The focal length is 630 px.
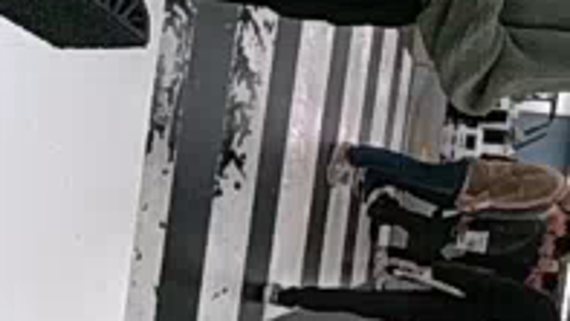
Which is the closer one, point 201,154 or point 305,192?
point 201,154

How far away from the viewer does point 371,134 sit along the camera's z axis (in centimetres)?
503.7

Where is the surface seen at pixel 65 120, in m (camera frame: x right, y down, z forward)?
(-0.187, -0.034, 0.585)

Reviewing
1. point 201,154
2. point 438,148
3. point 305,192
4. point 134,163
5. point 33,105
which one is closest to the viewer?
point 33,105

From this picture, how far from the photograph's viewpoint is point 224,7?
248.5cm

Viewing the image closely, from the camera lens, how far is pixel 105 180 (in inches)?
25.31

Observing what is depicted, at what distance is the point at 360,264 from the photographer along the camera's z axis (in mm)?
5199

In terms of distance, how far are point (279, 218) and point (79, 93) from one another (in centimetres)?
271.3

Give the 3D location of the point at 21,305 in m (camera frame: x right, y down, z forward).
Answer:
(-0.216, 0.122, 0.552)

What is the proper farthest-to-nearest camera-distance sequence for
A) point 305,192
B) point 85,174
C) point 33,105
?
1. point 305,192
2. point 85,174
3. point 33,105

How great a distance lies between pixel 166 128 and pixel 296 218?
4.931ft

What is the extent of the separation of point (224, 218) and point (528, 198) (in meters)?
2.243

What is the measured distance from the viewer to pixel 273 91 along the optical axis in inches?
118.89

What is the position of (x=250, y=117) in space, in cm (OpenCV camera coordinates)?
(-14.0, -18.4, 281.4)

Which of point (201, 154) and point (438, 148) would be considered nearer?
point (201, 154)

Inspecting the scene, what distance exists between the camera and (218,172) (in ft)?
8.478

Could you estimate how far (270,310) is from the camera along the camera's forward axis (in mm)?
3302

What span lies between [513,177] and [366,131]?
1.284 m

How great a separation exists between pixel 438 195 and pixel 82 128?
386.1cm

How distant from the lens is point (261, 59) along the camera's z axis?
2.863 m

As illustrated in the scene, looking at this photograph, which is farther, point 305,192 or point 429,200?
point 429,200

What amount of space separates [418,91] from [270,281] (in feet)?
13.897

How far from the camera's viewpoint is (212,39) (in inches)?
95.44
